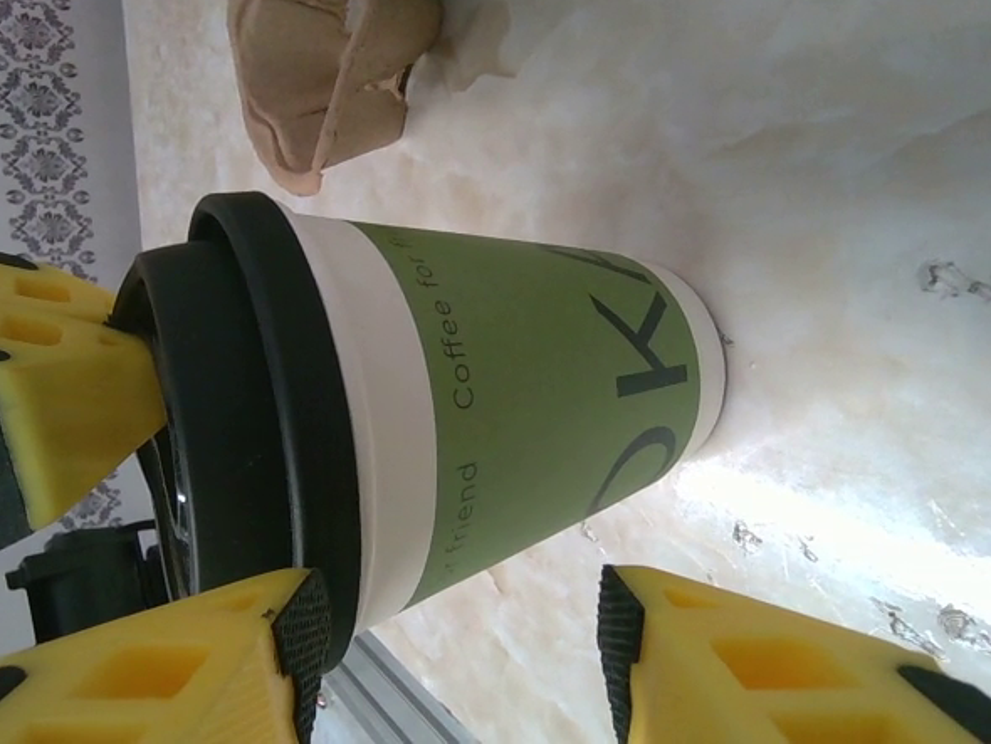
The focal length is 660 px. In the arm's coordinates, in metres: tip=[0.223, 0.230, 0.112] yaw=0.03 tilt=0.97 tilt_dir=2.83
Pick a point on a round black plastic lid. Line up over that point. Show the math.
Round black plastic lid: pixel (276, 392)
Spot straight below the gripper: (814, 455)
Gap right in the picture ≈ -0.015 m
Gap up in the picture ≈ 0.029 m
Picture right, in the arm's axes = (cos(yaw), sin(yaw)) = (cos(0.03), sin(0.03)) = (1.000, 0.030)
Picture up, in the arm's axes = (-sin(yaw), cos(yaw)) = (-0.030, 1.000)
Move = gap right × picture right + gap up × picture up = -0.015 × (1.000, 0.030) + 0.029 × (-0.030, 1.000) = (-0.016, 0.029) m
New position = tip + move = (0.223, 0.230) + (-0.016, 0.029) = (0.207, 0.259) m
Distance to move = √((-0.016)² + 0.029²) = 0.033 m
Lined up before the move (within 0.02 m)? 0.033 ≥ 0.02, so no
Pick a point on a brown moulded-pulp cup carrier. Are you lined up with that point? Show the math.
Brown moulded-pulp cup carrier: pixel (331, 39)
Spot straight below the gripper: (814, 455)
Gap right in the picture ≈ -0.206 m
Gap up in the picture ≈ 0.133 m
Picture right, in the arm's axes = (cos(yaw), sin(yaw)) = (cos(0.03), sin(0.03)) = (1.000, 0.030)
Picture up, in the arm's axes = (-sin(yaw), cos(yaw)) = (-0.030, 1.000)
Move = gap right × picture right + gap up × picture up = -0.206 × (1.000, 0.030) + 0.133 × (-0.030, 1.000) = (-0.210, 0.127) m
New position = tip + move = (0.223, 0.230) + (-0.210, 0.127) = (0.013, 0.357) m
Distance to move = √((-0.210)² + 0.127²) = 0.245 m
Lined up (within 0.02 m)? 0.245 ≥ 0.02, so no
